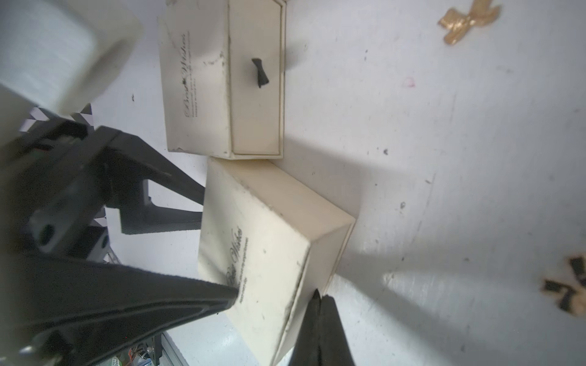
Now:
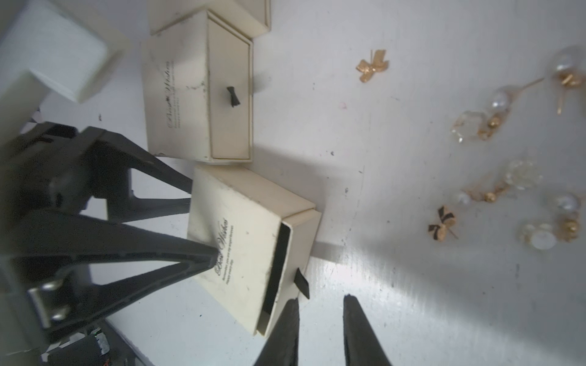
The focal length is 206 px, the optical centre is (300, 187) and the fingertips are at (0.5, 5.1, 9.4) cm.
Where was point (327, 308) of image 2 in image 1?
[359, 349]
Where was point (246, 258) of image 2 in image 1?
[262, 281]
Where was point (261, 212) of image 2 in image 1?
[283, 229]
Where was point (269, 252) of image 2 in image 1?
[291, 283]
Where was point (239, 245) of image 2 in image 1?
[254, 263]
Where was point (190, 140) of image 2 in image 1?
[209, 131]
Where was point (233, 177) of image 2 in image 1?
[253, 176]
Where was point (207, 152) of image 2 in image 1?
[227, 146]
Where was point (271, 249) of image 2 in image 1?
[294, 280]
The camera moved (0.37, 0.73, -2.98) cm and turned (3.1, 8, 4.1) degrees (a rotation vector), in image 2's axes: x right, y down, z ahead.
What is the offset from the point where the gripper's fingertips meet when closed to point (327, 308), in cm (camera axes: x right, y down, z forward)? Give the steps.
Same point in image 1: (359, 349)
Lens distortion: small
With the camera's turn undone = (359, 349) rotated by (-3.1, -8, -4.1) degrees = (343, 358)
Parallax in y = 358 - 308 = 50 px
Pixels from centre = 358 - 187 = 171 px
Depth = (focal length * move down - pixels from centre * move ahead) / parallax = (206 * 0.73 - 171 * (-2.98)) / 50 = (150.38 - (-509.58)) / 50 = 659.96 / 50 = 13.2 cm
Right of the camera ≈ 1.7 cm
Down from the camera ≈ 7.3 cm
Offset = (right, down, depth) - fingertips = (1.7, 7.3, 13.2) - (0.5, 5.1, 9.4) = (1.2, 2.2, 3.8) cm
Would closing now pinch that exact spot? no
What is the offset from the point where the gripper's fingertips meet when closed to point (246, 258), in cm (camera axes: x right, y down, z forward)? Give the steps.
Same point in image 1: (262, 281)
Lens distortion: small
With the camera's turn undone = (262, 281) rotated by (-3.1, -8, -4.1) degrees = (238, 302)
Parallax in y = 302 - 258 = 44 px
Pixels from centre = 302 - 187 = 115 px
Depth = (focal length * move down - pixels from centre * move ahead) / parallax = (206 * 0.73 - 115 * (-2.98)) / 44 = (150.38 - (-342.7)) / 44 = 493.08 / 44 = 11.2 cm
Right of the camera ≈ -2.9 cm
Down from the camera ≈ 3.6 cm
Offset = (right, down, depth) - fingertips = (-2.9, 3.6, 11.2) - (0.5, 5.1, 9.4) = (-3.4, -1.5, 1.8) cm
Would closing now pinch that exact spot? no
